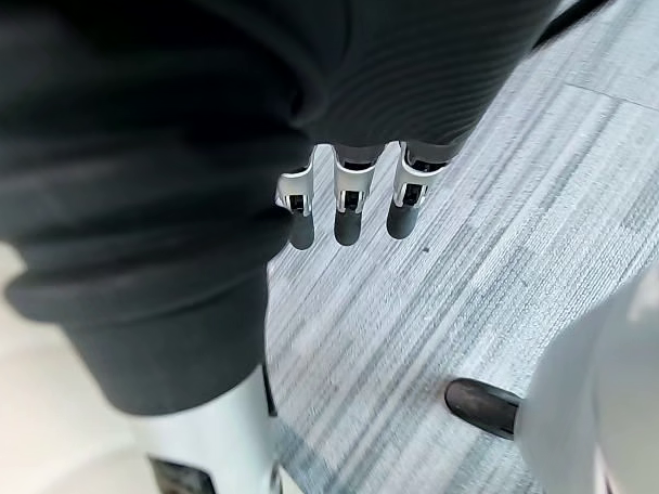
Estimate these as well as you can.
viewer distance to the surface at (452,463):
490 mm
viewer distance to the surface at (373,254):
628 mm
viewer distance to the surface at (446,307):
559 mm
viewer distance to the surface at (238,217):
57 mm
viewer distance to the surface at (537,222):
552 mm
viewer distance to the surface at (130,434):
339 mm
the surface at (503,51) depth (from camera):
65 mm
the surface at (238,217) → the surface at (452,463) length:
586 mm
